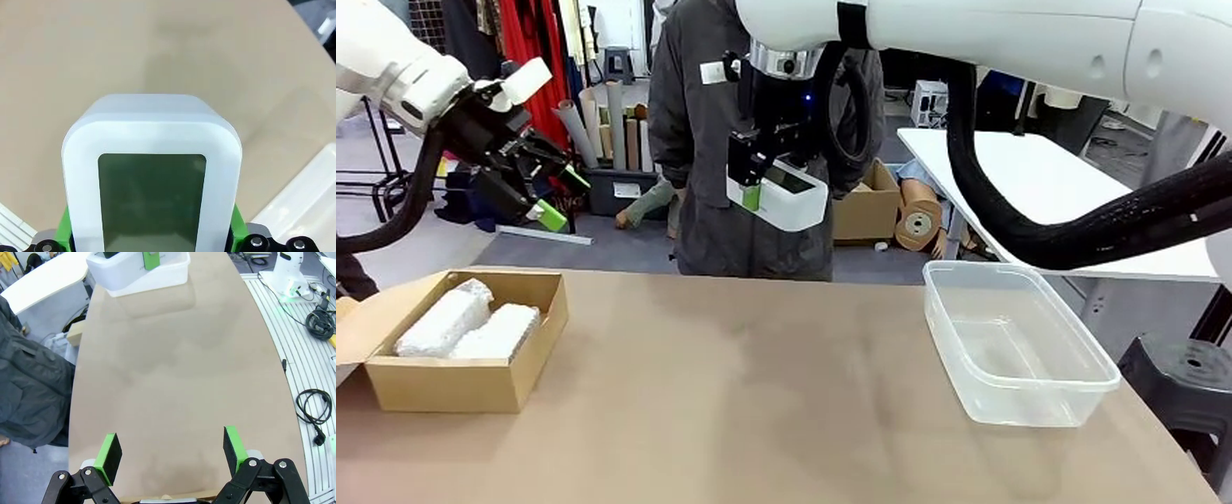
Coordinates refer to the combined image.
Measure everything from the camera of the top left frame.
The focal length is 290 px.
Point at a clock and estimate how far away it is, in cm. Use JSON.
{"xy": [151, 196], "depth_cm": 10.3}
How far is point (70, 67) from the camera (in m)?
0.423
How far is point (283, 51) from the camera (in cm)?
42.8
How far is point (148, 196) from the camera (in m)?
0.103
